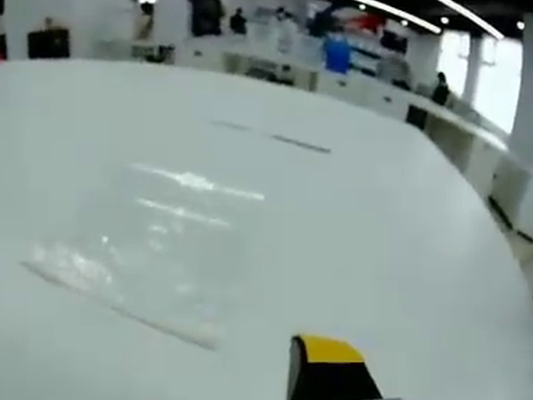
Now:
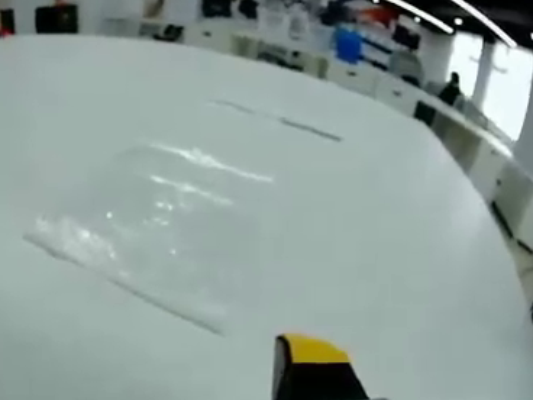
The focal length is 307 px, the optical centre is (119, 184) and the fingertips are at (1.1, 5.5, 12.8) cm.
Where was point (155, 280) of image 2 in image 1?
[150, 302]
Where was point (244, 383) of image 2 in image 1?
[240, 396]
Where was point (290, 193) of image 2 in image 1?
[282, 208]
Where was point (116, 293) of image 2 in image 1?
[111, 316]
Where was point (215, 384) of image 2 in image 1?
[211, 399]
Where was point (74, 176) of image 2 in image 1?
[68, 202]
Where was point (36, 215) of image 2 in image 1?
[33, 243]
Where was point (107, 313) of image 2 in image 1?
[104, 336]
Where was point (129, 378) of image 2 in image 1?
[126, 397]
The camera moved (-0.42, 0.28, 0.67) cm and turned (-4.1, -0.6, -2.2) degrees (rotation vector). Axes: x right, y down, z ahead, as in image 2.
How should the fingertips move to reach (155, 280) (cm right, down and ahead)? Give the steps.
In image 1: (150, 302)
Lens distortion: small
Without the rotation = (150, 302) rotated by (4.1, 0.6, 2.2) degrees = (148, 279)
Parallax in x = 148 - 155 = -7 px, too small to triangulate
Depth ≈ 21.1 cm
Right of the camera ≈ 2.5 cm
Down from the camera ≈ 6.9 cm
From the fingertips = (right, down, depth) - fingertips = (2.5, 6.9, 21.1) - (1.1, 5.5, 12.8) = (1.4, 1.4, 8.3) cm
Would closing now pinch that exact spot? no
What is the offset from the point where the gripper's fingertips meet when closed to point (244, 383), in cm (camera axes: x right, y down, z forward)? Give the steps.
In image 1: (240, 396)
Lens distortion: too large to triangulate
Depth ≈ 14.3 cm
Right of the camera ≈ 7.4 cm
Down from the camera ≈ 11.8 cm
From the fingertips = (right, down, depth) - fingertips = (7.4, 11.8, 14.3) - (1.1, 5.5, 12.8) = (6.3, 6.3, 1.5) cm
Would closing now pinch that exact spot? no
